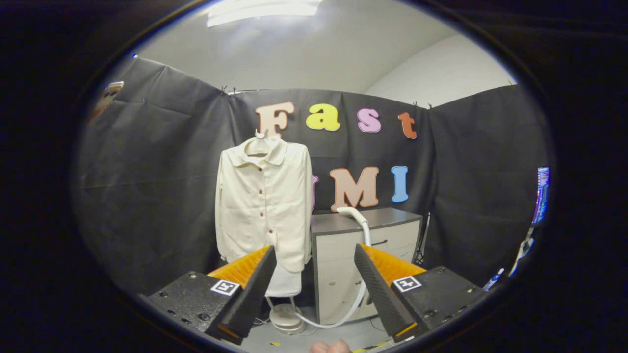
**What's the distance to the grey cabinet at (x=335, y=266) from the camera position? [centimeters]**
61.1 centimeters, roughly.

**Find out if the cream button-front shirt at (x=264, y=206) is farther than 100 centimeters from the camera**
no

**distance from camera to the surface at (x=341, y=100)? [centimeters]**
About 102.0 centimeters.

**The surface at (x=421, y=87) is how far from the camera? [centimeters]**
The camera is 115.5 centimeters from the surface at (x=421, y=87).

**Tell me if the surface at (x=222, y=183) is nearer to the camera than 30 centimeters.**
no

